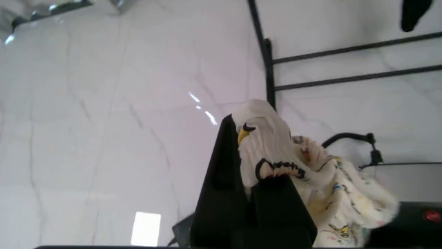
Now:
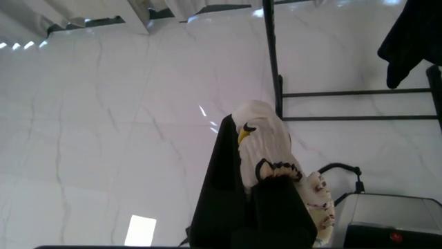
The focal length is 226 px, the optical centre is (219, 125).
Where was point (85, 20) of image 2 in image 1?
[51, 7]
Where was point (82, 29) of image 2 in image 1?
[49, 18]
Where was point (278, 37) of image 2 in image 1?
out of view
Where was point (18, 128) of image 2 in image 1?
out of view
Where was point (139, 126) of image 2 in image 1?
[115, 115]
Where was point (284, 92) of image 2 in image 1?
[274, 58]
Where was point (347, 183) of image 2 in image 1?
[359, 155]
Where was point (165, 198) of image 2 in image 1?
[148, 193]
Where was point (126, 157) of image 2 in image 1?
[103, 151]
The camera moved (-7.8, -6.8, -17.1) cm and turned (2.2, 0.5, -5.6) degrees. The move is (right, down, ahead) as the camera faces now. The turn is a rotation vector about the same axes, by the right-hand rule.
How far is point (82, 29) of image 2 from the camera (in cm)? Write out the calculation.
Same point in image 1: (49, 18)
Lens distortion: small
Corrected for the turn = (49, 18) rotated by (-2.2, -0.5, 5.6) degrees = (60, 12)
Shift in x = 60 - 82 = -22 px
Pixels from centre = 60 - 219 = -159 px
Depth = (focal length × move right - pixels from centre × move ahead) / shift = (226 × (-7.8) - (-159) × (-17.1)) / (-22) = (-1762.8 - 2718.9) / (-22) = -4481.7 / (-22) = 203.7 cm
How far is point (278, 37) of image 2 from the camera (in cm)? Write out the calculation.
Same point in image 1: out of view, so can't triangulate
Depth ≈ 140.0 cm
